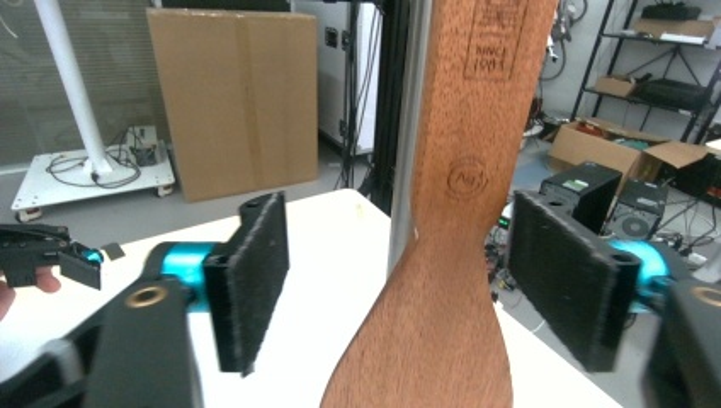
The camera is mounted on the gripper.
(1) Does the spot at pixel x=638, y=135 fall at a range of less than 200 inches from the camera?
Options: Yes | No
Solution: Yes
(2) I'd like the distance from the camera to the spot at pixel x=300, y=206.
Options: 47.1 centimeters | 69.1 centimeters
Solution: 69.1 centimeters
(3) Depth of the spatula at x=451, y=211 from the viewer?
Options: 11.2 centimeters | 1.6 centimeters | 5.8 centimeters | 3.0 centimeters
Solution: 11.2 centimeters
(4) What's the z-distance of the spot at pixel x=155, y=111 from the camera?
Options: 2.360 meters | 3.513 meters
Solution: 2.360 meters
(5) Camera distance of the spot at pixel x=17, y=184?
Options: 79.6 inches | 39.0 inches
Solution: 79.6 inches
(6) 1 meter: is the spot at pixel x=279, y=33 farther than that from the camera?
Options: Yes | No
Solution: Yes
